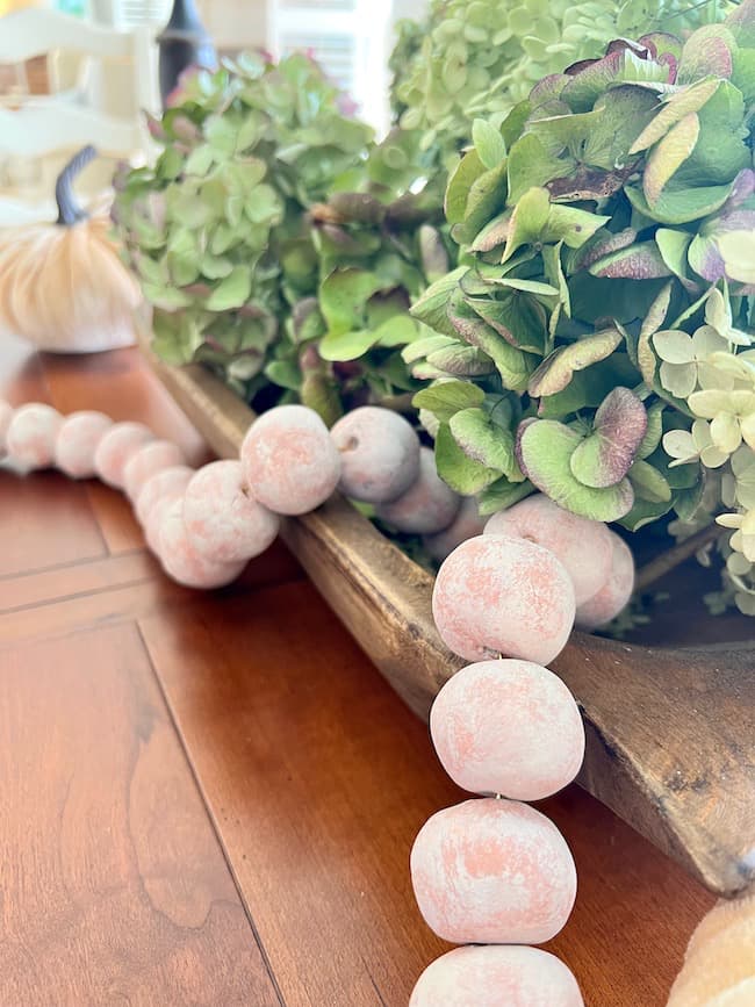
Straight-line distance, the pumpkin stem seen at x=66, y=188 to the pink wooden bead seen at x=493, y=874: 0.42 m.
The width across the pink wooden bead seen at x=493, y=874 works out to 0.03 m.
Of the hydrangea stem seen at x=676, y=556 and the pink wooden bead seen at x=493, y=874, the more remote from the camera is the hydrangea stem.
